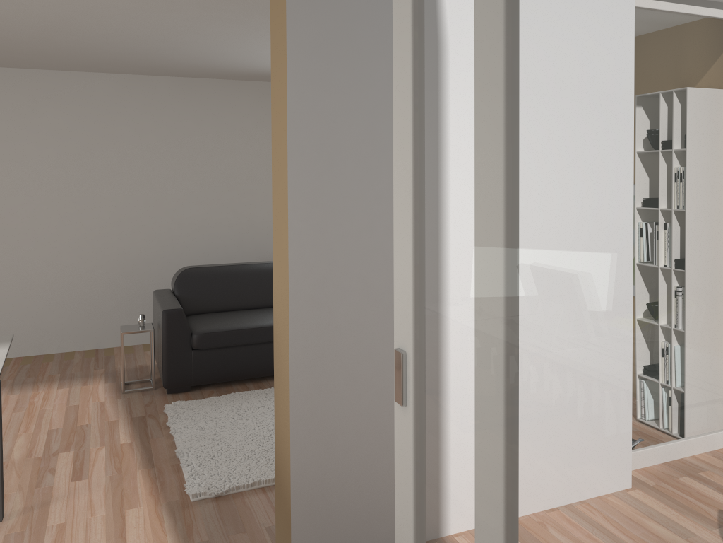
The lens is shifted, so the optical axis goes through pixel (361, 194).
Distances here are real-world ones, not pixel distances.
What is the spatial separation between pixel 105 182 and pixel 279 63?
399cm

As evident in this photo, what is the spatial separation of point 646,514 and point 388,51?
2.02 m

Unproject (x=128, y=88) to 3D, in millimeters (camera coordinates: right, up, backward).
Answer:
(-2242, 1025, -5989)

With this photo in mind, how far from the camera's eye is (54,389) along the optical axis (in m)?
4.81

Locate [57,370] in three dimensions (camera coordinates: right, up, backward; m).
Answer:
(-2.58, -1.49, -5.27)

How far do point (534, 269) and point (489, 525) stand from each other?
63 centimetres

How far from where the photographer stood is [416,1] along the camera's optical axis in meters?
1.71

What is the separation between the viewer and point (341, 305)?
2593 mm

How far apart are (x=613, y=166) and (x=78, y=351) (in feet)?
19.4

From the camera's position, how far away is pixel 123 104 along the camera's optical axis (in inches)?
235

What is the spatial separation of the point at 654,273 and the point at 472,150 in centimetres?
57

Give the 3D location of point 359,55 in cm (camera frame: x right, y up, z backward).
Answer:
(-1, 58, -260)

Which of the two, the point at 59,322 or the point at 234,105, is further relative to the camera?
the point at 234,105

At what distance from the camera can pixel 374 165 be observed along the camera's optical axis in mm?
2635

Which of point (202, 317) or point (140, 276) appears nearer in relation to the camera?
point (202, 317)

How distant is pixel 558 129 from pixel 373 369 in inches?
68.3

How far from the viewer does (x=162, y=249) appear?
6144 millimetres

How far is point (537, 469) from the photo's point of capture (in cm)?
127

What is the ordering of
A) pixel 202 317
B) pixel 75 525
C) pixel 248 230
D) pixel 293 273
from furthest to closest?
pixel 248 230, pixel 202 317, pixel 75 525, pixel 293 273

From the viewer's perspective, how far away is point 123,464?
3.53 meters

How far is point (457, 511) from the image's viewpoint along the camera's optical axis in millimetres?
1561

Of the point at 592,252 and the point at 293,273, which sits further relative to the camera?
the point at 293,273

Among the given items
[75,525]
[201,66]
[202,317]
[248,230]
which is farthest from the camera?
[248,230]
